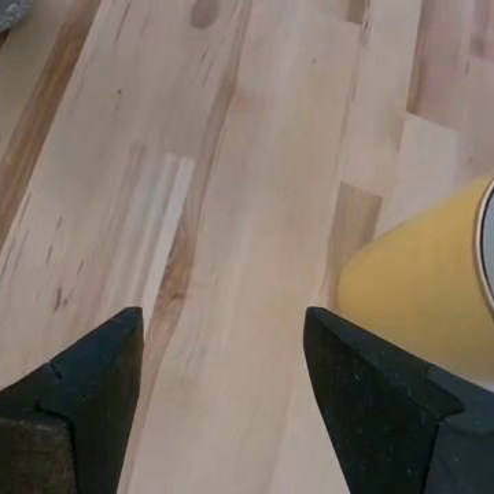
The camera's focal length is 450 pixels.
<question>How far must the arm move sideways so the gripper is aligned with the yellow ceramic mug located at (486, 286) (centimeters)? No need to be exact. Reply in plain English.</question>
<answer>Seen from the wrist camera, the yellow ceramic mug located at (486, 286) is offset from the fingertips by 9 centimeters right.</answer>
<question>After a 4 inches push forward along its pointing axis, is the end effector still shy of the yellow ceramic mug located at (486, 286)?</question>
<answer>No.</answer>
